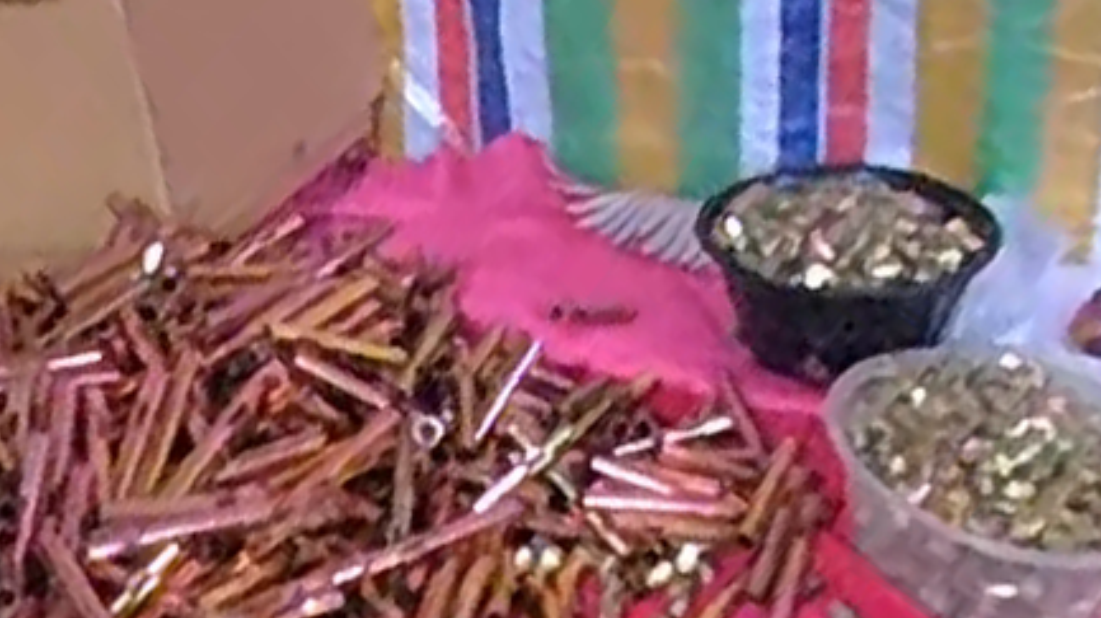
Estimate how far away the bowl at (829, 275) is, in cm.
99.3
